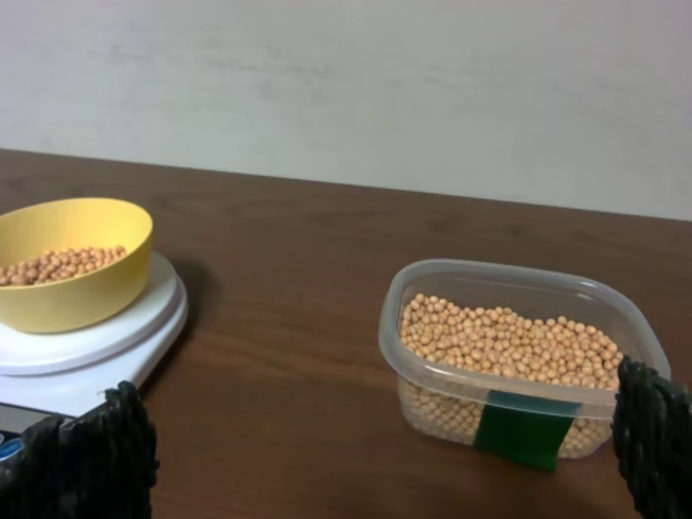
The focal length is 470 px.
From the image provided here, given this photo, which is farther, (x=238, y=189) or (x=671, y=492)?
(x=238, y=189)

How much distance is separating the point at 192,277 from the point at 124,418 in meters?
0.36

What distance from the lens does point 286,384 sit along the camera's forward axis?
32.8 centimetres

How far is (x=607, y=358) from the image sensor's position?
0.28 m

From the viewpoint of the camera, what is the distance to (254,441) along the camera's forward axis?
28.7 cm

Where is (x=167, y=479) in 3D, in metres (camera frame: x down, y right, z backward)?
(0.123, -0.099, -0.265)

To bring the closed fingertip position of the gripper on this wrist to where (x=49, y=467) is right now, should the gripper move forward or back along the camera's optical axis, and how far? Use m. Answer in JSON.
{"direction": "back", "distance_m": 0.024}

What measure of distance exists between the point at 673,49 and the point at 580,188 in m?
0.17

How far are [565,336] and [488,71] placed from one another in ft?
1.15

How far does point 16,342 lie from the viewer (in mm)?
301

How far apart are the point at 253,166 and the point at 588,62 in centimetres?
42.8

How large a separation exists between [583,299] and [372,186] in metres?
0.36

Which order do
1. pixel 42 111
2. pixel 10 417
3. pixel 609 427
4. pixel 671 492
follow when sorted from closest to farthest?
pixel 671 492 < pixel 609 427 < pixel 10 417 < pixel 42 111

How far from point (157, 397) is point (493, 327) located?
22.8 centimetres

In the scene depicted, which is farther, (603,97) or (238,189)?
(238,189)

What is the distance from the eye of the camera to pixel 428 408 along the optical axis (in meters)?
0.27

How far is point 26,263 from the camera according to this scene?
342mm

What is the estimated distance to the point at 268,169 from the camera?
63.5 centimetres

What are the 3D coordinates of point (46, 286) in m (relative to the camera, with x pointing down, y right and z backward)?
(0.015, -0.171, -0.274)

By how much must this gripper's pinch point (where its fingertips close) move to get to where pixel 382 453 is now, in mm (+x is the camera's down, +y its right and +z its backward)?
(83, 18, -186)

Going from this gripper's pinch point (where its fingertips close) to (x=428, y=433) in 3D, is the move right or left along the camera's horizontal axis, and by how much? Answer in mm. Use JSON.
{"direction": "right", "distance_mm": 47}

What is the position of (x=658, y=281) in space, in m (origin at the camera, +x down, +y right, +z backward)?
(0.023, 0.313, -0.451)

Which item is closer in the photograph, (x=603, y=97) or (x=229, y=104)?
(x=603, y=97)

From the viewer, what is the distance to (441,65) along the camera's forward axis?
0.53m

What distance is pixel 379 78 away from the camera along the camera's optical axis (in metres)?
0.55

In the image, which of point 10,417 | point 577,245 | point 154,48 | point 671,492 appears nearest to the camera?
point 671,492

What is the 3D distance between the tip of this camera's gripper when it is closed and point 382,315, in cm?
18.3
